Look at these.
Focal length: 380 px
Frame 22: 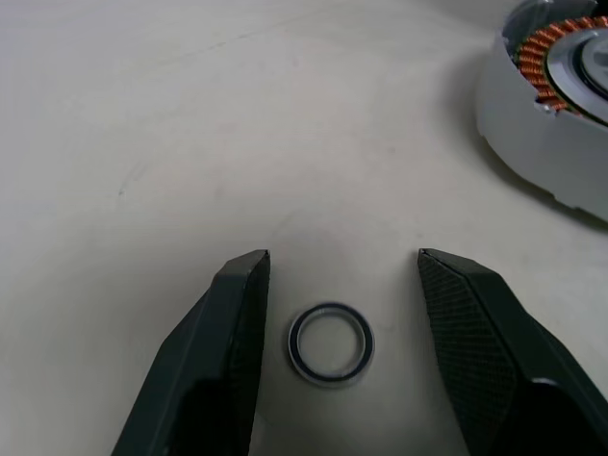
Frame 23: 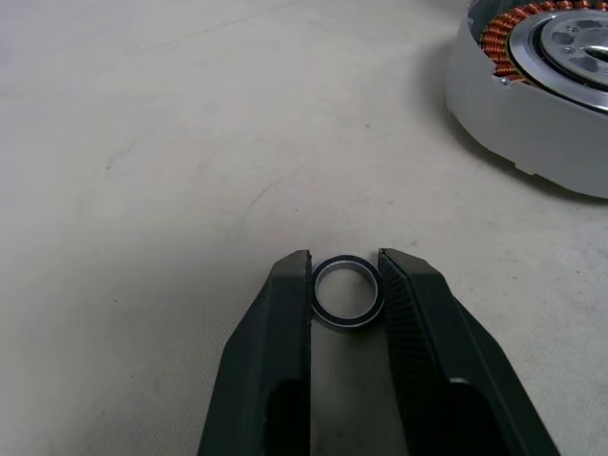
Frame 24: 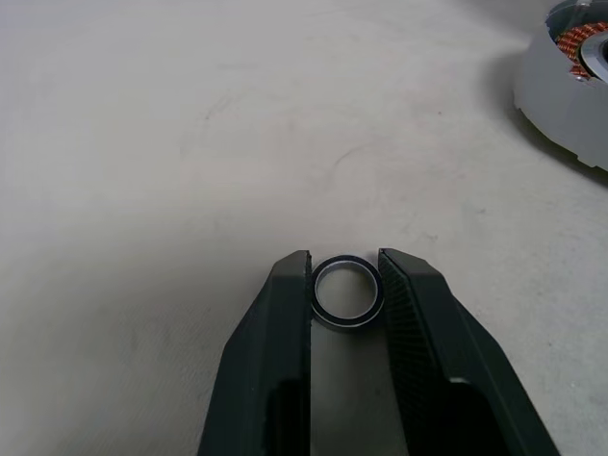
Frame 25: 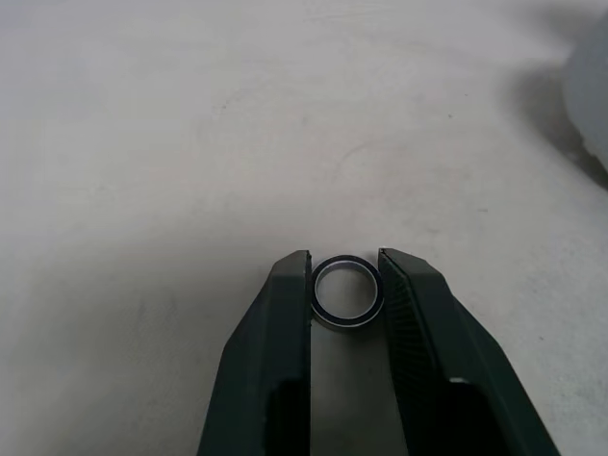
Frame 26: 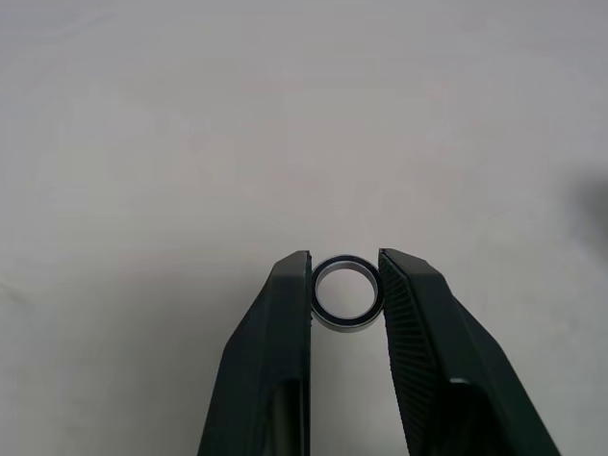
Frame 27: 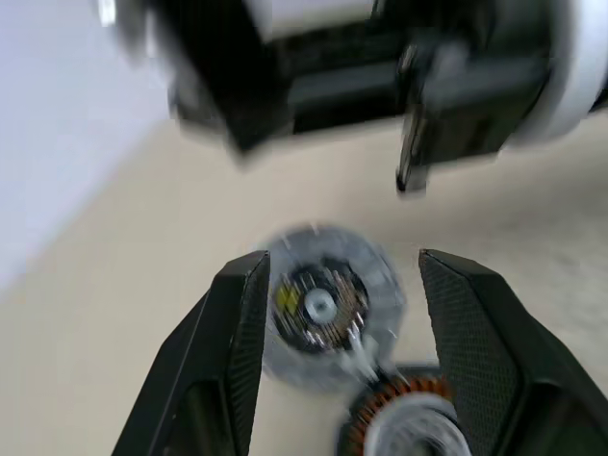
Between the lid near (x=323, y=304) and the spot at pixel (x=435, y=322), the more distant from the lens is the lid near (x=323, y=304).
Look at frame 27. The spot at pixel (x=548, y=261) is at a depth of 8.5 in.
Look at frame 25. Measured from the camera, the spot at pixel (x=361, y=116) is 5.7 in away.
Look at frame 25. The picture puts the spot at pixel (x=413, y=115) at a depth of 5.7 in.
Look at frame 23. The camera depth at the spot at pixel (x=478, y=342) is 2.6 in.
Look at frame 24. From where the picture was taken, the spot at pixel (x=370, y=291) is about 4.0 in away.
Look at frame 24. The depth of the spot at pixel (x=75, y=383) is 3.2 in.
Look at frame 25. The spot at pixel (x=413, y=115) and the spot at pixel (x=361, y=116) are 0.8 in apart.
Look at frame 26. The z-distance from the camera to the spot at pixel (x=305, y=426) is 2.4 in.
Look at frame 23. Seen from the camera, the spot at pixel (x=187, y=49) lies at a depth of 6.3 in.
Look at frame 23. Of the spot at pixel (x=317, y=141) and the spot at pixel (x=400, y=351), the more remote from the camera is the spot at pixel (x=317, y=141).
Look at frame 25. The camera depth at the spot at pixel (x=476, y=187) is 4.9 in.
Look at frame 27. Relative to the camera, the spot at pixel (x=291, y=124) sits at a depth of 4.2 in.
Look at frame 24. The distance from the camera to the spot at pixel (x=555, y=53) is 4.7 in.
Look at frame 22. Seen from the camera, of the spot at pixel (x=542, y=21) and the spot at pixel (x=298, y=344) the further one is the spot at pixel (x=542, y=21).
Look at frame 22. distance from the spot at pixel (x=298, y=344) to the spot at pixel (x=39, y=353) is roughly 2.5 in
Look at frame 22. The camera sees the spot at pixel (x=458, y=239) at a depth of 4.1 in.
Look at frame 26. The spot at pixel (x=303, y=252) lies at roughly 3.7 in from the camera.
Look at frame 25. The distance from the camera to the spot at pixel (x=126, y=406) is 3.2 in.
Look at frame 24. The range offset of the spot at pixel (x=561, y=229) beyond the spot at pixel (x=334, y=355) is 0.9 in.
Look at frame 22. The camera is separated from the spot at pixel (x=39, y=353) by 3.6 in.
